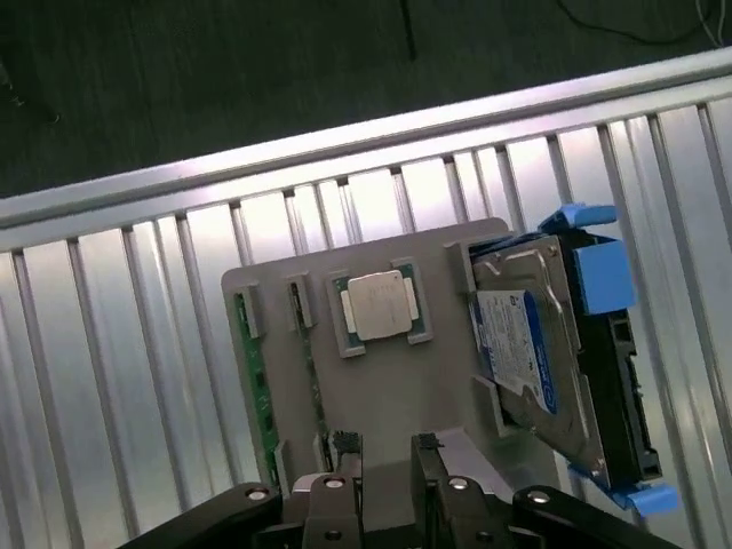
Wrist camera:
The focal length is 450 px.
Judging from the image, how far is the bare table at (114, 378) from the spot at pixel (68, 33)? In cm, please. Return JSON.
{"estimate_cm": 125.9}
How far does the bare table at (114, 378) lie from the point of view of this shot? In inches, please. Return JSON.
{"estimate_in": 12.4}
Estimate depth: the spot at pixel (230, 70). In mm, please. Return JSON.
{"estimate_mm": 1167}
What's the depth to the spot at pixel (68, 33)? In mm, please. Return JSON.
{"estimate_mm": 1163}
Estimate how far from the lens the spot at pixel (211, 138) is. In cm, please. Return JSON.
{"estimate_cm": 115.9}
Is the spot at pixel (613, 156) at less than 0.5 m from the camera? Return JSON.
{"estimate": true}
